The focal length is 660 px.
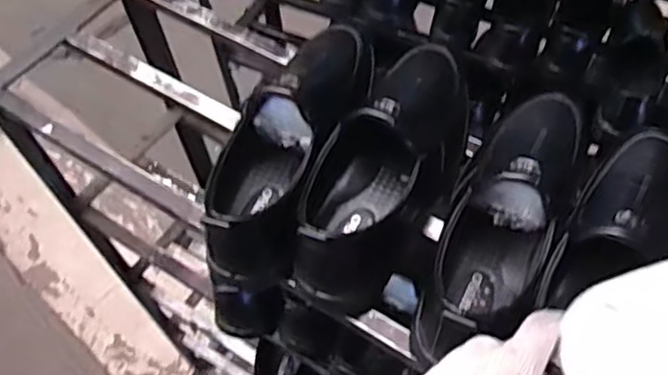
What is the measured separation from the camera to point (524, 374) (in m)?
0.386

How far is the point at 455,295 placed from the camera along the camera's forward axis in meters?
0.539

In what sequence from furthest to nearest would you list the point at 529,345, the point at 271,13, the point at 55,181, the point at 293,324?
the point at 271,13 → the point at 55,181 → the point at 293,324 → the point at 529,345

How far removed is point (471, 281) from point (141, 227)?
1.555 meters

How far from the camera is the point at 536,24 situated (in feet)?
3.566

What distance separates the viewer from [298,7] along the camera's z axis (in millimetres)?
1650

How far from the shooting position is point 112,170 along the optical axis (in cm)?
68.5

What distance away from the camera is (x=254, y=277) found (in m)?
0.576

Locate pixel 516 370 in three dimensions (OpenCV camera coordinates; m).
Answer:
(0.109, 0.109, 0.388)

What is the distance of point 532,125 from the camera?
0.592m

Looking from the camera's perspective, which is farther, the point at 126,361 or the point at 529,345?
the point at 126,361

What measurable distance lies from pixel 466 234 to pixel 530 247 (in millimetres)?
56

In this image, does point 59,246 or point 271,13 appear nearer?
point 271,13

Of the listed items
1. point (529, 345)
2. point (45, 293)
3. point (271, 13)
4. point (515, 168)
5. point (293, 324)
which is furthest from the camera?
point (45, 293)

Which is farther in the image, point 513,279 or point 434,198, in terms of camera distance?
point 434,198

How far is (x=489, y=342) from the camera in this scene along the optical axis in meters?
0.411

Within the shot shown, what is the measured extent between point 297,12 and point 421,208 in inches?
45.91

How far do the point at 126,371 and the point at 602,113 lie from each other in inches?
50.94

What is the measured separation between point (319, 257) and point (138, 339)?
4.454 feet

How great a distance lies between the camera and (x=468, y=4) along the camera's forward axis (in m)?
1.114

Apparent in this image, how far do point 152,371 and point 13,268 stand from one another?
54.5cm

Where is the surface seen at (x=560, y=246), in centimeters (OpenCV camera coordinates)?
(17.8, 4.6, 51.2)

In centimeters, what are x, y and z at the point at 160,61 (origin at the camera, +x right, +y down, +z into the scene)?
(-24.0, -17.4, 94.1)
